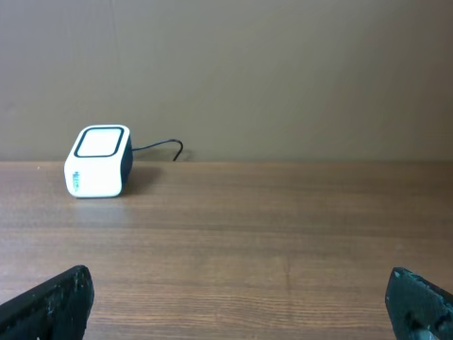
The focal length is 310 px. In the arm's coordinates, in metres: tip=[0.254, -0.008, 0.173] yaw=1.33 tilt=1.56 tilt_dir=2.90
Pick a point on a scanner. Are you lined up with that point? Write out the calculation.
Scanner: at (99, 161)
Spot straight below the gripper: below the image
Offset right in the image ~ -0.222 m
Offset up in the image ~ 0.369 m
Image right, in the arm's axes = (cos(yaw), sin(yaw)) = (cos(1.33), sin(1.33)) = (0.238, 0.971)
Image up, in the arm's axes = (-sin(yaw), cos(yaw)) = (-0.971, 0.238)
Move = offset right * image right + offset up * image up = -0.222 * (0.238, 0.971) + 0.369 * (-0.971, 0.238) = (-0.411, -0.128) m
Target = tip + move = (0.254, -0.008) + (-0.411, -0.128) = (-0.157, -0.136) m
Distance to move = sqrt((-0.411)**2 + (-0.128)**2) = 0.430 m
Lined up (within 0.02 m)? 0.430 >= 0.02, so no
